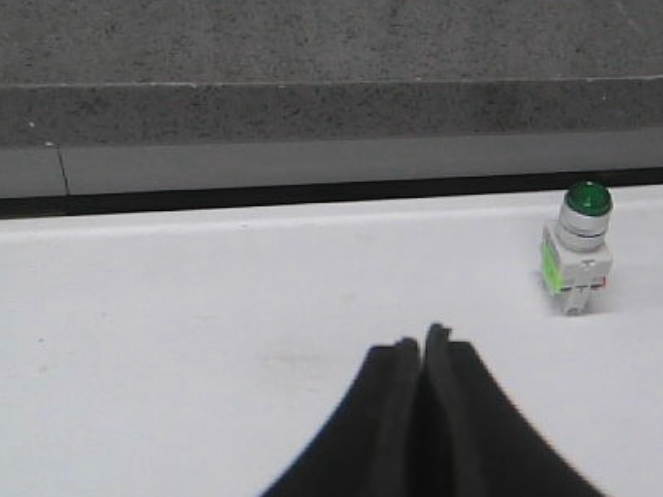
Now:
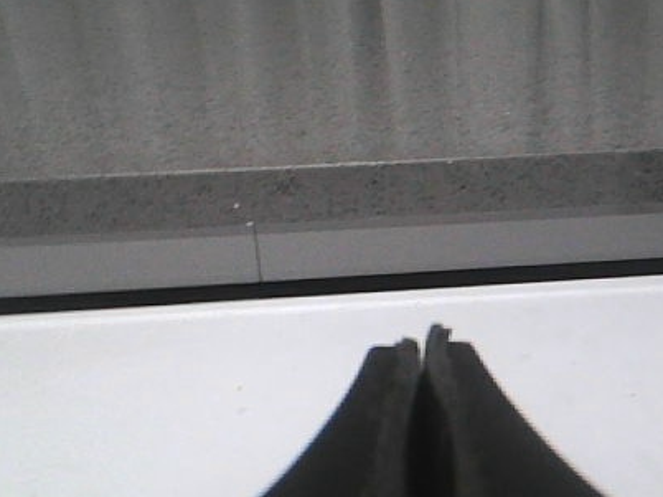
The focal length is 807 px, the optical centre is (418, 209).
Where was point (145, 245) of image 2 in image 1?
out of view
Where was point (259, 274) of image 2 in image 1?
[65, 189]
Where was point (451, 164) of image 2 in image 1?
[281, 88]
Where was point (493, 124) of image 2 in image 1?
[334, 29]
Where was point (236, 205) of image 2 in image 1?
[31, 124]
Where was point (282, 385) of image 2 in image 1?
[92, 332]
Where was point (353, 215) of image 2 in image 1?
[172, 136]
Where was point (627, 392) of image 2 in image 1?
hidden
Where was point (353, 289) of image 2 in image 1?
[177, 202]
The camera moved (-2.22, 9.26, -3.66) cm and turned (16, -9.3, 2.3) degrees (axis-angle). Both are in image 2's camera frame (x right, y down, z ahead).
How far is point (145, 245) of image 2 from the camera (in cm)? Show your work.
In image 1: out of view, so can't triangulate
Depth ≈ 52.5 cm
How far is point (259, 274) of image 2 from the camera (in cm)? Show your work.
In image 1: (65, 189)
Lens distortion: small
Corrected for the turn = (65, 189) rotated by (-16, 9.3, -2.3) degrees = (207, 426)
Disparity in y = 426 - 274 = 152 px
Pixels from centre = 426 - 209 = 217 px
Depth = (focal length × move down - pixels from centre × move ahead) / disparity = (807 × 9.26 - 217 × (-3.66)) / 152 = (7472.82 - (-794.22)) / 152 = 8267.04 / 152 = 54.4 cm
